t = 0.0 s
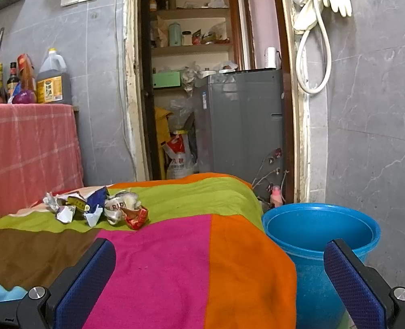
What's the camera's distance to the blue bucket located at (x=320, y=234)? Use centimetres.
58.6cm

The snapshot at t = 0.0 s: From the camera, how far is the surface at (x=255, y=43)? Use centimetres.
189.4cm

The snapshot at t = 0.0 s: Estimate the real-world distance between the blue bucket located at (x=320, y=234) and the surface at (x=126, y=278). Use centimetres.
52.6cm

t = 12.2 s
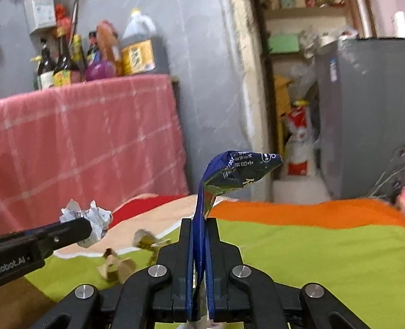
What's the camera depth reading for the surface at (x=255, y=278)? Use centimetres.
7.3cm

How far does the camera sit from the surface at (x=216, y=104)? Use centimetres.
71.4cm

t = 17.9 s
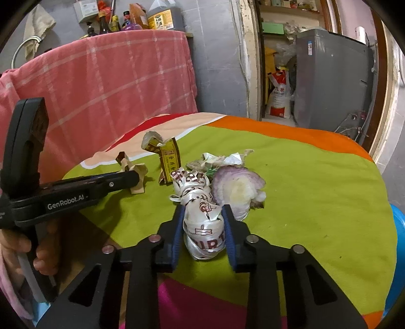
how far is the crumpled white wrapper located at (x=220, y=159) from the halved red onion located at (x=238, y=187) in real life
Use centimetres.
3.8cm

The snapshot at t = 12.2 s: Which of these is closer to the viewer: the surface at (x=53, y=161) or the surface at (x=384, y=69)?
the surface at (x=53, y=161)

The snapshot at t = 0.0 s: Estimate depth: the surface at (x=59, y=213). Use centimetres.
37.5cm

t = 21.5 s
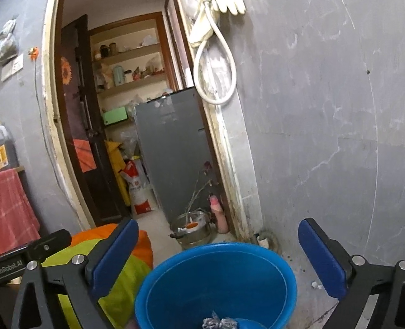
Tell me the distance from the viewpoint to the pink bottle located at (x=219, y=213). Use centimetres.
106.8cm

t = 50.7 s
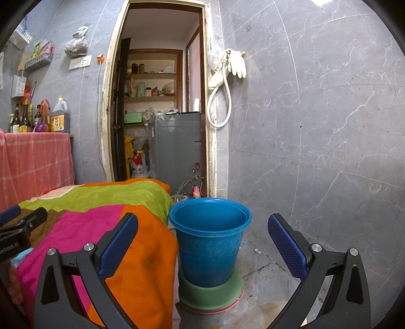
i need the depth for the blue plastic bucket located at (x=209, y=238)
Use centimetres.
37.4cm

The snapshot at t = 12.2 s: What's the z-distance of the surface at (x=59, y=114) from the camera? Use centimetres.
32.3cm

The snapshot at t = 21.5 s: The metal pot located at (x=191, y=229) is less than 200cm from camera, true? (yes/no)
yes

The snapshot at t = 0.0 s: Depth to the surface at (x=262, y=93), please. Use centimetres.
136.3cm

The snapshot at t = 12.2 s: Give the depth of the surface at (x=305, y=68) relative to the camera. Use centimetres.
147.3cm

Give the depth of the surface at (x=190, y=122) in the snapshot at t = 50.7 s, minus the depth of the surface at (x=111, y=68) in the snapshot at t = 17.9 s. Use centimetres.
114.7cm

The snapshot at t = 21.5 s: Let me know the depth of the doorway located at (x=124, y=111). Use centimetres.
175.4cm

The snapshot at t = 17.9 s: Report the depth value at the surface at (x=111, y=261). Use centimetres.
5.5cm

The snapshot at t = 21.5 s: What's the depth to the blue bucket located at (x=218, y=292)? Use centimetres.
39.6cm

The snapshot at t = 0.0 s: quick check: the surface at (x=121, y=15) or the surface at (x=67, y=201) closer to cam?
the surface at (x=67, y=201)

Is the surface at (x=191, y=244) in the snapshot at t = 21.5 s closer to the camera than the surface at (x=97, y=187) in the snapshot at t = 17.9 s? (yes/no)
no

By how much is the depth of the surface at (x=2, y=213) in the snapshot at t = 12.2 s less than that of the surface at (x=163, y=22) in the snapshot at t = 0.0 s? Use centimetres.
180.7cm

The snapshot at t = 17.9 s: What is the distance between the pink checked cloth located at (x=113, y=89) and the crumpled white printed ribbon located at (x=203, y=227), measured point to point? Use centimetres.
32.8cm

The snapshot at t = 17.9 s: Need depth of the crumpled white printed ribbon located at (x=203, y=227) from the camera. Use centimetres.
9.5cm

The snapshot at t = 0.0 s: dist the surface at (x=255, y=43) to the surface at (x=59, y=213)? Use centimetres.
200.7cm

